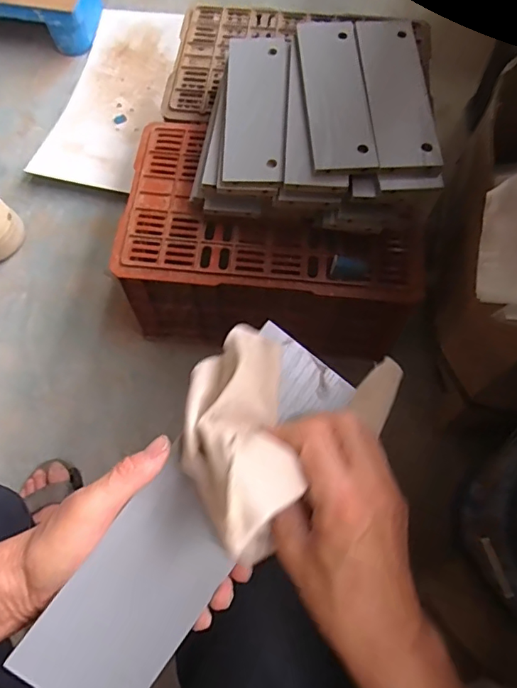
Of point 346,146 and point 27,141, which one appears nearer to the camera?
point 346,146

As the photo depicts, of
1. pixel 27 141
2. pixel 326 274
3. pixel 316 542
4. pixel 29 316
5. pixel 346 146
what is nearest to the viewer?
pixel 316 542

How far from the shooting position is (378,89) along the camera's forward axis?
642 millimetres

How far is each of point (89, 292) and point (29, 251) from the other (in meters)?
0.155

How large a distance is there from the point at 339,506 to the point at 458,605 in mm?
529

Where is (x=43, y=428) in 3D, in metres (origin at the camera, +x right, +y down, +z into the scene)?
(-0.371, 0.146, 0.842)

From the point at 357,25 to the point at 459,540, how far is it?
0.747 meters

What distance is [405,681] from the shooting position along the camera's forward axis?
0.867 ft

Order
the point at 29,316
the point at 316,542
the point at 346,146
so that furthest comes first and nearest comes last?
the point at 29,316 → the point at 346,146 → the point at 316,542

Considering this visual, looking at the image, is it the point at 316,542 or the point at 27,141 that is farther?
the point at 27,141

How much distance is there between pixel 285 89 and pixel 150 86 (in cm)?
58.7

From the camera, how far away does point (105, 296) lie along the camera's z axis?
0.929 meters

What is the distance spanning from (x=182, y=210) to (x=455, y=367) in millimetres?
456

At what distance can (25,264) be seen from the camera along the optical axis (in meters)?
0.953

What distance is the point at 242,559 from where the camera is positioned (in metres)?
0.321

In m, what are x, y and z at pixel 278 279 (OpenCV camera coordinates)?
(0.028, -0.092, 0.698)

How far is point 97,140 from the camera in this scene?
104.0 cm

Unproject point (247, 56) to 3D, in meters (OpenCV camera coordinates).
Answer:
(-0.016, -0.418, 0.708)

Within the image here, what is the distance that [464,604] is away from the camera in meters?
0.659

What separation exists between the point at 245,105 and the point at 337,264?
25.7 cm

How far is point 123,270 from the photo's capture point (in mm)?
700

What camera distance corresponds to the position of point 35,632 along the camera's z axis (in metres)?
0.298
